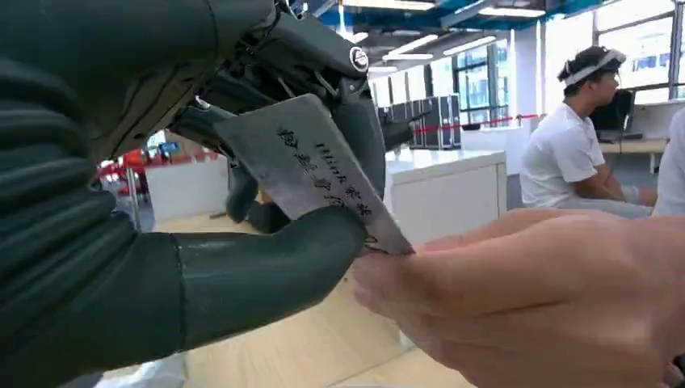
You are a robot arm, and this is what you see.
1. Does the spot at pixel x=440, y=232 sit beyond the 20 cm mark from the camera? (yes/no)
yes
